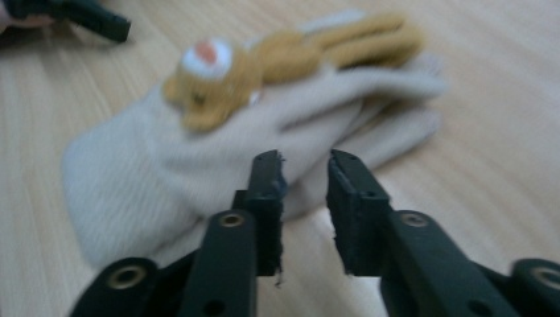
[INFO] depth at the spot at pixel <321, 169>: 0.134 m.
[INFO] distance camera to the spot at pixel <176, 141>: 0.126 m.
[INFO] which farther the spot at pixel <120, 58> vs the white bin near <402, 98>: Not in frame.
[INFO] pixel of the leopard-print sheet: Leopard-print sheet not visible.
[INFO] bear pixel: <218, 79>
